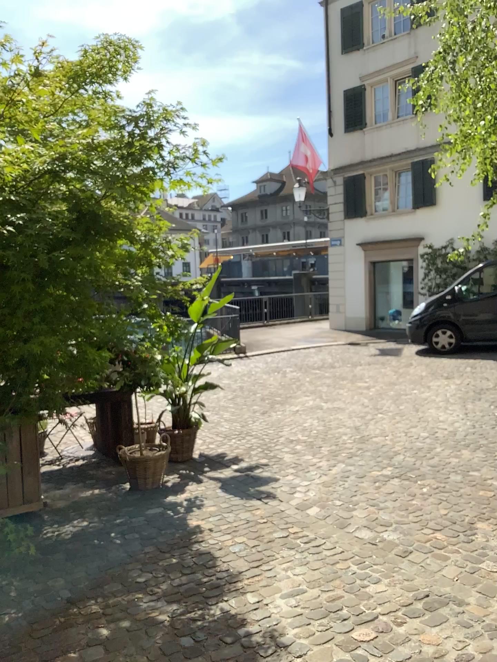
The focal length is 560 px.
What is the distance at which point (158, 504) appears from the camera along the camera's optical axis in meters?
4.11

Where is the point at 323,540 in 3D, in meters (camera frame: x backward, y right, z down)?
(-3.38, 0.45, 1.29)

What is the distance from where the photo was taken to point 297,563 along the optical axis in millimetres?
3096

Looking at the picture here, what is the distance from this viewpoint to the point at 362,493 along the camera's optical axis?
4102mm

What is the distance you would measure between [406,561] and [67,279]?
2.37 meters

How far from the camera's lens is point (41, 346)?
109 inches

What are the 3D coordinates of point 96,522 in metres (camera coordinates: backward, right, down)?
(-3.81, -1.05, 1.32)

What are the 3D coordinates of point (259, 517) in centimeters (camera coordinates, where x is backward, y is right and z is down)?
(-380, 6, 128)

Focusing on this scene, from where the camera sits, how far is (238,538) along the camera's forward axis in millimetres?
3480

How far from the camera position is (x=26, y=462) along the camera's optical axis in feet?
12.8

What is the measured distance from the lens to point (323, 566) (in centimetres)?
305

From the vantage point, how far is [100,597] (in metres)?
2.80

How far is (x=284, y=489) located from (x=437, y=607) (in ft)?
5.99

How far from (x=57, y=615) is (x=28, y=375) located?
1.17 m

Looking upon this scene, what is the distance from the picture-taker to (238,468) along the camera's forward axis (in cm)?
486
